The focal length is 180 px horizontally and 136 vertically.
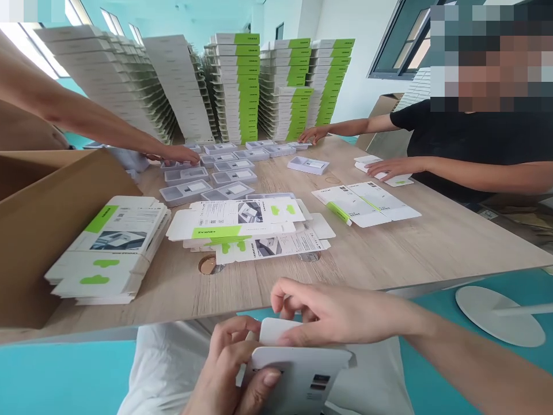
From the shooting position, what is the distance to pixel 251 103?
73.7 cm

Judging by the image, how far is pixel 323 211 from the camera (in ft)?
1.655

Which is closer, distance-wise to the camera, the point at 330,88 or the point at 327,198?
the point at 327,198

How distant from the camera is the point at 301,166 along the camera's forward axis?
67.8cm

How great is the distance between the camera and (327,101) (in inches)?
35.76

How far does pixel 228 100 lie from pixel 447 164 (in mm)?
808

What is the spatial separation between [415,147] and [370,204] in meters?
0.629

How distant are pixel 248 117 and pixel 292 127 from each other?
9.20 inches

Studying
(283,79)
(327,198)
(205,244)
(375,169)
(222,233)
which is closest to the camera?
(222,233)

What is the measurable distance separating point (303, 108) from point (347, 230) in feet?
2.593

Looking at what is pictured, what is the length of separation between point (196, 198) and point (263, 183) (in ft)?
0.755

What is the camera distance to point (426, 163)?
590mm

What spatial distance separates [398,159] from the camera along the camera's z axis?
63.4cm

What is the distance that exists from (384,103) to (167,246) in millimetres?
2625

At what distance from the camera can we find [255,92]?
0.708m

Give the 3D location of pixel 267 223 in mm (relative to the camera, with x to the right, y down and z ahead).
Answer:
(-20, 40, 344)

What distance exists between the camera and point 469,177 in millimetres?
551

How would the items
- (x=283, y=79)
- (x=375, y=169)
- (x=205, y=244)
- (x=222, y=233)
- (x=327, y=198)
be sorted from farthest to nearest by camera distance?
(x=283, y=79)
(x=375, y=169)
(x=327, y=198)
(x=205, y=244)
(x=222, y=233)

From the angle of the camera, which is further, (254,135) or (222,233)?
(254,135)

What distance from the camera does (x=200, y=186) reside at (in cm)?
52.7

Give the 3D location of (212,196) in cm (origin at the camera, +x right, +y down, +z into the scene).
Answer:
(-18.6, -4.4, 49.8)

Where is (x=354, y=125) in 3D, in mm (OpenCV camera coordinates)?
(362, -519, 888)
